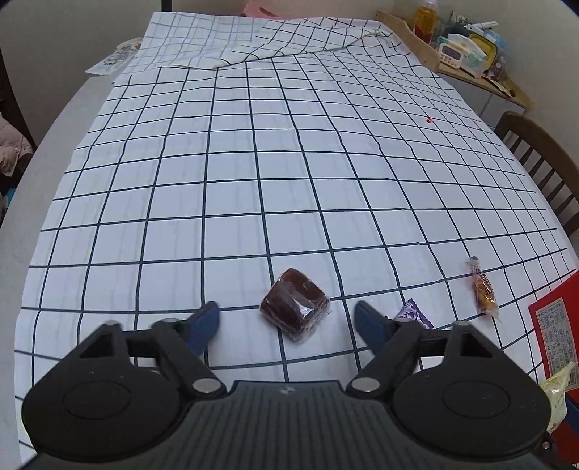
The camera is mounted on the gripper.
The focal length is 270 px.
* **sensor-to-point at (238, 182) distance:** 9.2 inches
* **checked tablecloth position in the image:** (275, 174)
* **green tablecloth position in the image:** not found
